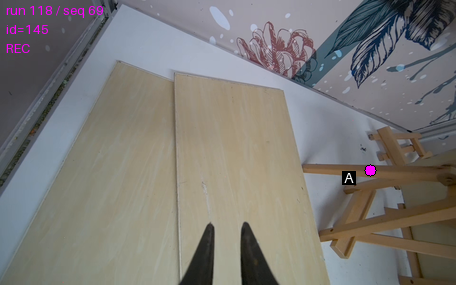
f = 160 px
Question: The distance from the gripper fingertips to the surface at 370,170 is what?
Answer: 317 mm

